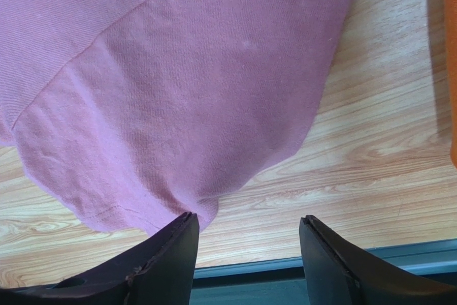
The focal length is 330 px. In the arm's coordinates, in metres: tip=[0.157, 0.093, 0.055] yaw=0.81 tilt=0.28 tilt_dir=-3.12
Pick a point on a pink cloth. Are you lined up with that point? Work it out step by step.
Pink cloth: pixel (150, 97)
Where the gripper would land: (263, 162)
Error right in the image ≈ -0.061 m
Error up in the image ≈ 0.034 m
Image right, in the arm's axes = (cos(yaw), sin(yaw)) = (cos(0.81), sin(0.81)) = (0.689, 0.724)
Image up, in the arm's axes = (-sin(yaw), cos(yaw)) = (-0.724, 0.689)
Move = error right × image right + error up × image up = -0.061 × (0.689, 0.724) + 0.034 × (-0.724, 0.689) = (-0.067, -0.021) m
Target = tip + move = (0.157, 0.093) + (-0.067, -0.021) = (0.090, 0.072) m
Length of the move = √((-0.067)² + (-0.021)²) = 0.070 m
Lined up (within 0.02 m)? 0.070 ≥ 0.02, so no
